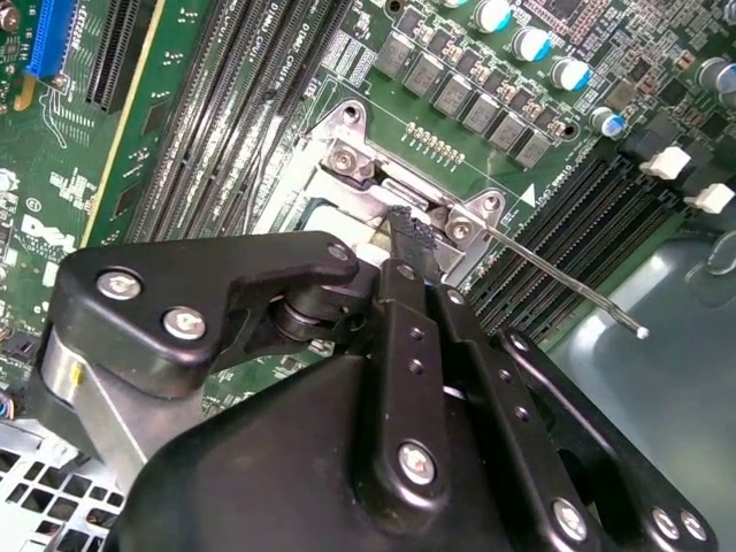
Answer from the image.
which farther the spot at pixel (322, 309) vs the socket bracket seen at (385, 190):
The socket bracket seen at (385, 190).
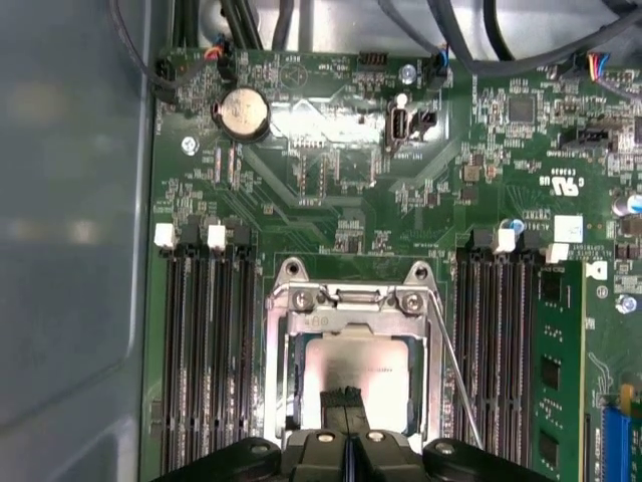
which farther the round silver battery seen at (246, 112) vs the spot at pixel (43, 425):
The round silver battery seen at (246, 112).
